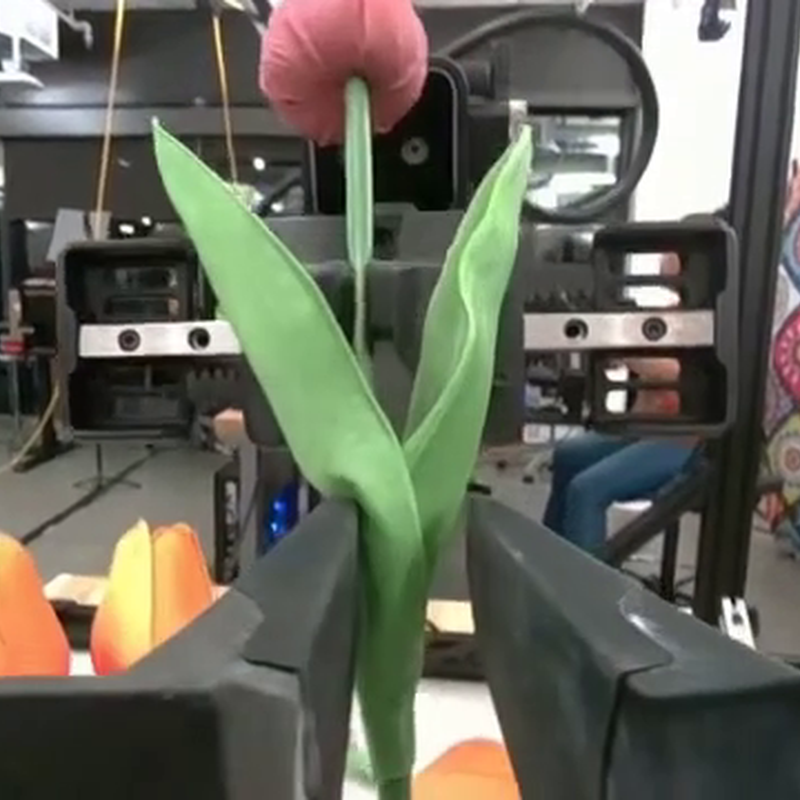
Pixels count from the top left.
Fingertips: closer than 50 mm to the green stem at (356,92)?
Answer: Nope.
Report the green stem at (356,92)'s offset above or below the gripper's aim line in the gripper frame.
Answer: Up: 66 mm.
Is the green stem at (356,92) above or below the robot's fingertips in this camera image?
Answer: Above.
